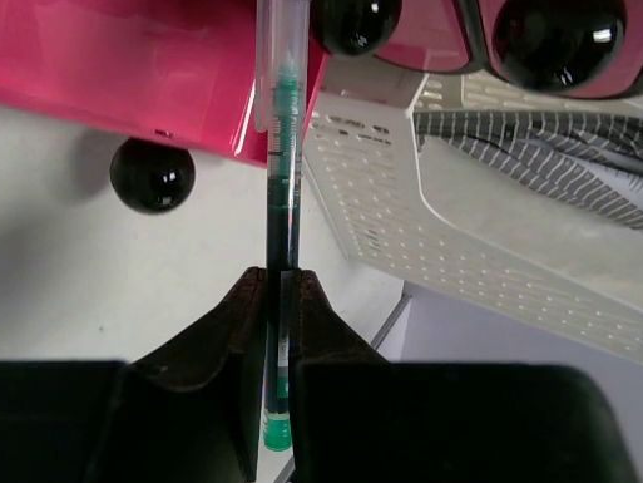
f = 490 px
[request] Under 0.2 m from the camera, the surface at (598, 206)? (Y/N)
[reply] N
[request] What is the depth value of the surface at (300, 85)? Answer in a sentence.
[reply] The estimated depth of the surface at (300, 85) from the camera is 0.134 m.
[request] how far the surface at (483, 183) from the surface at (300, 85)
Answer in a sentence.
[reply] In the real scene, the surface at (483, 183) and the surface at (300, 85) are separated by 0.246 m, point to point.
[request] Out of the surface at (50, 291) and the surface at (555, 358), which is closer in? Answer in a sentence.
[reply] Between the surface at (50, 291) and the surface at (555, 358), the one more in the foreground is the surface at (50, 291).
[request] How distant is the surface at (598, 206) from the surface at (50, 291)? Answer in a sentence.
[reply] The vector from the surface at (50, 291) to the surface at (598, 206) has a length of 0.326 m.
[request] Is the surface at (418, 84) nearer the camera than the surface at (483, 183) is? (Y/N)
[reply] Y
